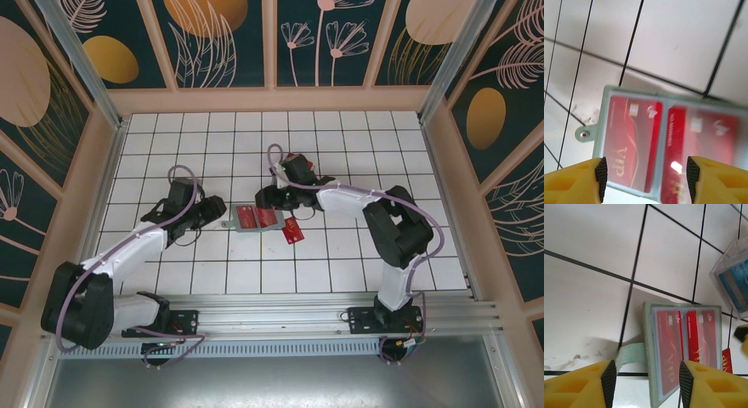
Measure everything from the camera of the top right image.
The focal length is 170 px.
Operator: How far off is the spot at 683,113 from whoever took this picture?
Robot: Around 13.7 cm
Operator: Tell me how far it is between the holder located at 664,140 and the spot at 588,172.
Robot: Around 8.8 cm
Operator: What's the distance from my viewpoint to the holder located at 664,140?
Robot: Around 14.9 cm
Operator: So how far away from us is the spot at 657,124 in this picture?
Robot: Around 15.2 cm
Operator: Give me the range from the camera to the spot at 588,172.
Robot: Around 7.1 cm
Operator: Less than 8.7 cm between the lens and the spot at 666,139?
Robot: No
Operator: I'm trying to figure out if the spot at 660,123 or the spot at 554,185 is closer to the camera. Which?
Robot: The spot at 554,185
Operator: Estimate how far from the lens the spot at 655,158 is.
Robot: Around 15.2 cm
